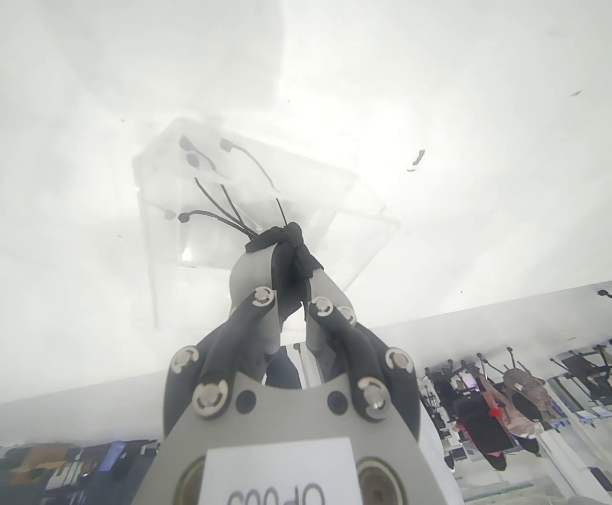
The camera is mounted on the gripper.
The distance from the camera to the spot at (264, 332) is 88 mm.
The distance from the camera to the spot at (494, 451) is 2460 mm.
The distance from the camera to the spot at (512, 48) is 88 mm.
